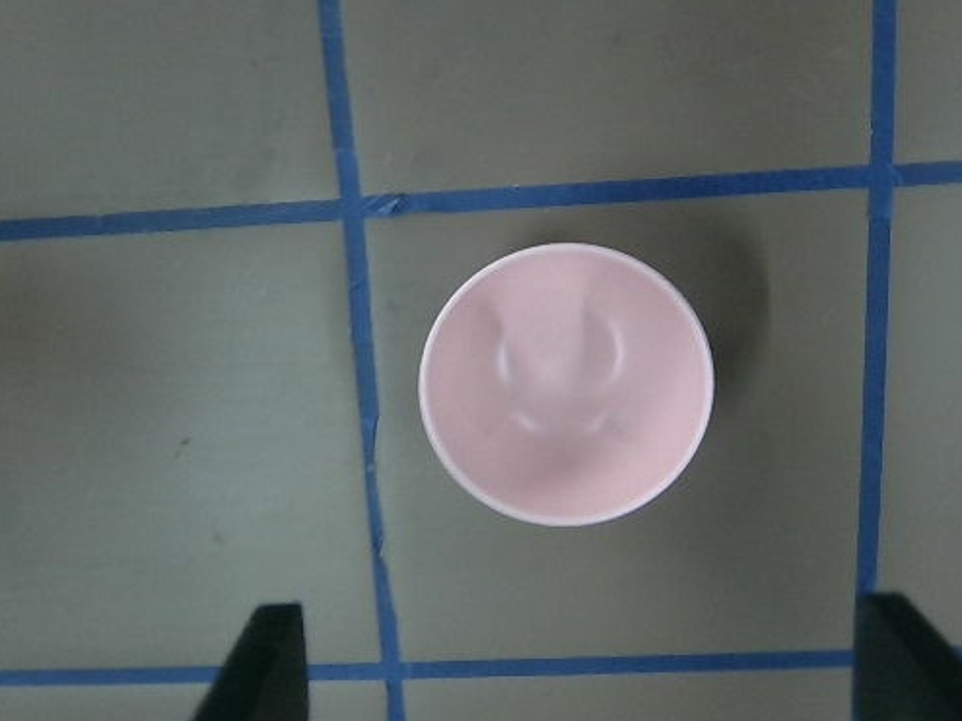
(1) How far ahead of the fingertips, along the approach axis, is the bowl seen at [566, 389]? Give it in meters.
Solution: 0.259 meters.
